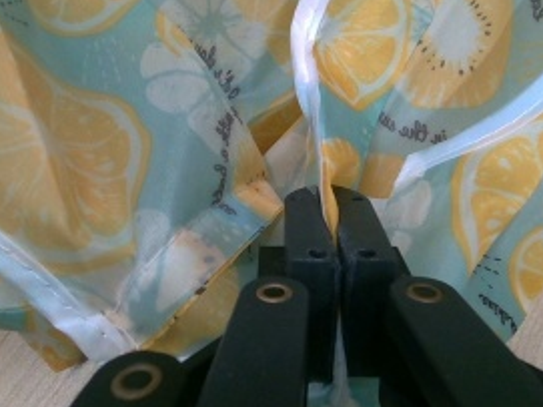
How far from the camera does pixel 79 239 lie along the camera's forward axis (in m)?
0.110

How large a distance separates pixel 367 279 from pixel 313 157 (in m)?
0.041

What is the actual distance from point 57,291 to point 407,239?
0.079m

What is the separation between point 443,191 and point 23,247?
0.097 m

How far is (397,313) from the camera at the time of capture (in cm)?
6.8

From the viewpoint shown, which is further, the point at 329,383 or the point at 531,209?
the point at 531,209

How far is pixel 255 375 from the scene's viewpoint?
2.17 inches

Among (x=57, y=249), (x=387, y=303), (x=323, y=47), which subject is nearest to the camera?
(x=387, y=303)

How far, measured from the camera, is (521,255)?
0.107m

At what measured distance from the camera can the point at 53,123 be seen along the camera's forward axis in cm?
9.9

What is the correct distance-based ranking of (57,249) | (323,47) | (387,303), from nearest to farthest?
(387,303) → (57,249) → (323,47)

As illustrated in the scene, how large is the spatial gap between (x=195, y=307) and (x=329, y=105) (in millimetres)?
60

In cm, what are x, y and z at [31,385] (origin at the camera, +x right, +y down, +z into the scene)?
(-7.2, 5.5, 13.1)

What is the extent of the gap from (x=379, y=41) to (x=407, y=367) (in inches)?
3.44

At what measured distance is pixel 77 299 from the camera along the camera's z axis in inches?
3.72

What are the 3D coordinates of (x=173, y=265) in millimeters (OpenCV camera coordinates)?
(-22, 14, 99)

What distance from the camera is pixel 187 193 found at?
0.344 feet

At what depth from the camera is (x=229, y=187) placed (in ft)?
0.371

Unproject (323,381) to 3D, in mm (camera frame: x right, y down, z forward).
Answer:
(10, 34, 83)

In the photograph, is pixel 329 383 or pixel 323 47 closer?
pixel 329 383

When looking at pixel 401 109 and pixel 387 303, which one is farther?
pixel 401 109

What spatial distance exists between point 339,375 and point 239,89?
9.0 centimetres

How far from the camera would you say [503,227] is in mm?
105
